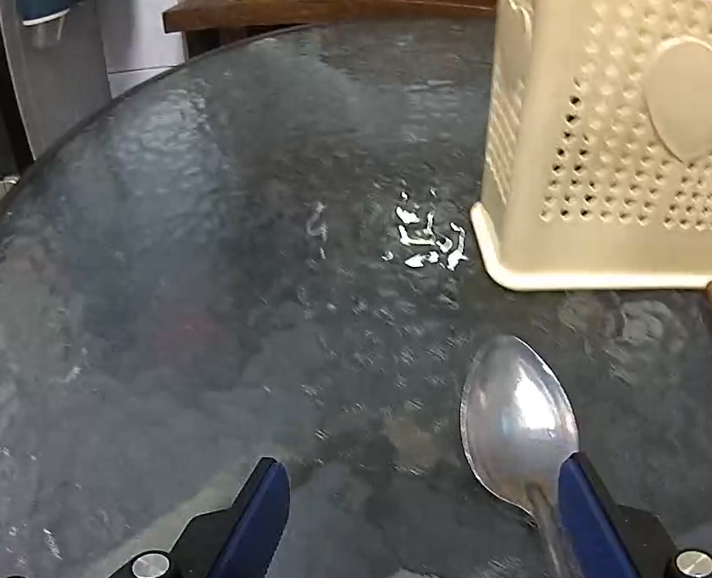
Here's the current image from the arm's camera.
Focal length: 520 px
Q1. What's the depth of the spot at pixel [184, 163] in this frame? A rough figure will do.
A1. 12 inches.

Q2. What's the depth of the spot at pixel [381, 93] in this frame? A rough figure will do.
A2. 15 inches.

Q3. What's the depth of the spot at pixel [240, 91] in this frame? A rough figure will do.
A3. 15 inches.

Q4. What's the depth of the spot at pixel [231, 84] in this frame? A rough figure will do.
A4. 16 inches.

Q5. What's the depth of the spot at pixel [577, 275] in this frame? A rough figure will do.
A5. 8 inches.

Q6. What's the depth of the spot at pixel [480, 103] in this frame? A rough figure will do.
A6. 14 inches.

